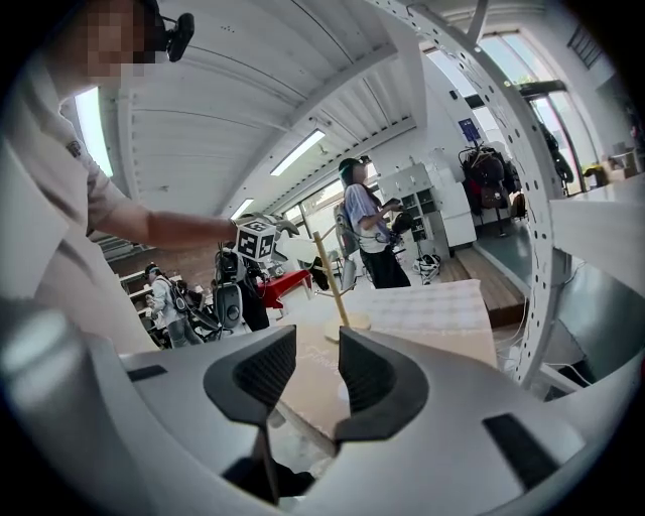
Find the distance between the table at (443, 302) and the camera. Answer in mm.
Approximately 397mm.
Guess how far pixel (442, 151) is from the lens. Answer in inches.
The depth is 79.5in.
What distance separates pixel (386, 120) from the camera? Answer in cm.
Maybe 234.3cm.
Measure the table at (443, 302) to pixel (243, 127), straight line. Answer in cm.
Best guess: 272.7cm.
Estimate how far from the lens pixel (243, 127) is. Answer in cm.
It's roughly 161.8cm from the lens.
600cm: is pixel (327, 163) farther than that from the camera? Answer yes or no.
No.
